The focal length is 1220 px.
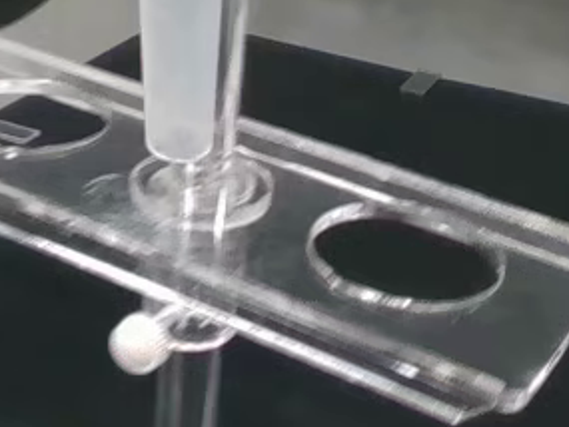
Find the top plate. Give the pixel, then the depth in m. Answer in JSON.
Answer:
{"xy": [544, 276], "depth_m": 0.280}

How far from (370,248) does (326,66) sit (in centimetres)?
26.3

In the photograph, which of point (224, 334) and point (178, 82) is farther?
point (224, 334)

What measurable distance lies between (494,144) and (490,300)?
21.05 inches

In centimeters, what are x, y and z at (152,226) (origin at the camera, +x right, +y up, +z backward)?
(-3.0, -0.3, -28.2)

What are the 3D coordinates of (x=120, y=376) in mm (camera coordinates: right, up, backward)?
(-72, -72, -539)

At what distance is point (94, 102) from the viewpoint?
0.33 m

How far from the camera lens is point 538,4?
0.97 meters

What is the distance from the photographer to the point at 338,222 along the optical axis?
0.29 meters

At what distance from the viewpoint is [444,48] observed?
3.332 feet

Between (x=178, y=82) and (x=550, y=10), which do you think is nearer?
(x=178, y=82)

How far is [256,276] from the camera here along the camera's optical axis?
0.27m

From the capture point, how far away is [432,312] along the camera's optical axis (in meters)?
0.26

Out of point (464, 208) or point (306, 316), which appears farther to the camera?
point (464, 208)

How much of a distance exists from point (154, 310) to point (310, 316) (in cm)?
5.8

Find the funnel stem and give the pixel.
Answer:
[186,4]

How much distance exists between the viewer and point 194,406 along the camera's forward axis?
332mm

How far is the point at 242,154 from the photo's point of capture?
12.45 inches

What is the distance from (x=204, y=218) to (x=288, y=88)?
1.852 ft
